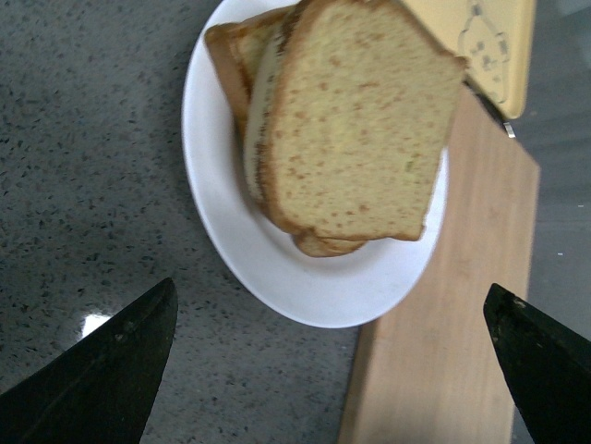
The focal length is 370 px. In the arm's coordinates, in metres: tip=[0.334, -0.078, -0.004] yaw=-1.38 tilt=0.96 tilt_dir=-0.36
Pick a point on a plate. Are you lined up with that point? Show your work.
Plate: pixel (347, 290)
Going straight down, the gripper lands at: (182, 309)
Error right in the image ≈ 0.088 m
Error up in the image ≈ 0.014 m
Image right, in the arm's axes = (cos(yaw), sin(yaw)) = (cos(-1.38), sin(-1.38)) = (0.190, -0.982)
Image up, in the arm's axes = (-sin(yaw), cos(yaw)) = (0.982, 0.190)
Move = error right * image right + error up * image up = 0.088 * (0.190, -0.982) + 0.014 * (0.982, 0.190) = (0.030, -0.084) m
New position = tip + move = (0.334, -0.078) + (0.030, -0.084) = (0.364, -0.162) m
Length of the move = sqrt(0.030^2 + (-0.084)^2) = 0.089 m
Lined up (within 0.02 m)? 0.089 >= 0.02, so no
